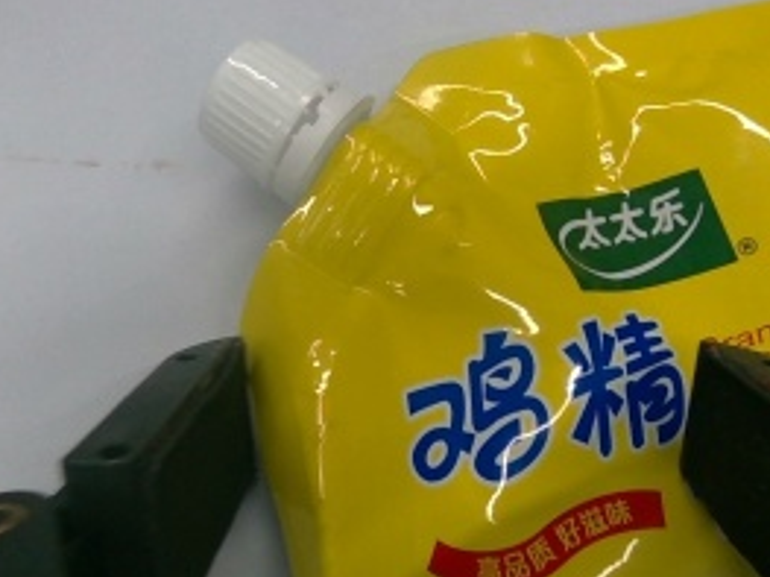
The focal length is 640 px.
Viewed in portrait after a clockwise quarter-turn, does the glossy yellow pouch lie toward the top or bottom? bottom
Turning the picture 90 degrees clockwise into portrait, which half would hold the glossy yellow pouch, the bottom or top? bottom
If the items were numbered upward starting from the bottom of the picture, which of the glossy yellow pouch or the ridged white screw cap at [264, 109] gets the smaller number? the glossy yellow pouch
